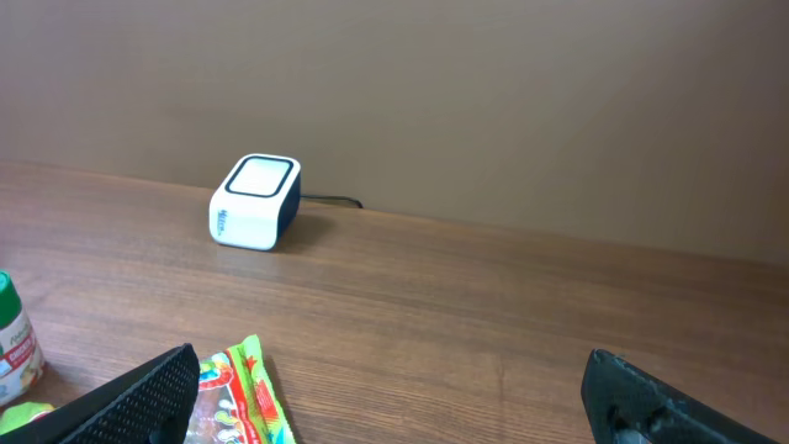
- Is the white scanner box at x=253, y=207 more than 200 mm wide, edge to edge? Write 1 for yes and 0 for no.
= 0
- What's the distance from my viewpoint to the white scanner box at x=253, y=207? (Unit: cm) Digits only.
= 48.5
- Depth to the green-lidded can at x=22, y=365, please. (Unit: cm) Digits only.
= 28.7
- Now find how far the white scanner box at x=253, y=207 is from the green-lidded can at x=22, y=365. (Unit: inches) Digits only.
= 9.9
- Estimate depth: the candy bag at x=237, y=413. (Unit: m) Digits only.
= 0.257
